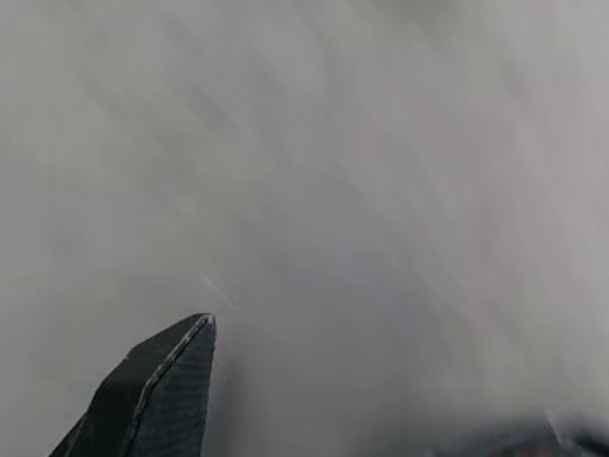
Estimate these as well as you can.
Question: Along the viewing direction, how far away is the spot at pixel (219, 180) in mm?
Answer: Roughly 139 mm from the viewpoint.

Question: How long would a straight line from the spot at pixel (483, 94) to the spot at pixel (137, 377) be in mm?
Answer: Roughly 131 mm in a straight line.

Question: what is distance of the spot at pixel (194, 202) to the camera
Give it in mm.
Answer: About 135 mm from the camera.

Question: I'm wondering how far the spot at pixel (194, 202) is from the spot at pixel (534, 202). Give it in mm.
Answer: Close to 92 mm.

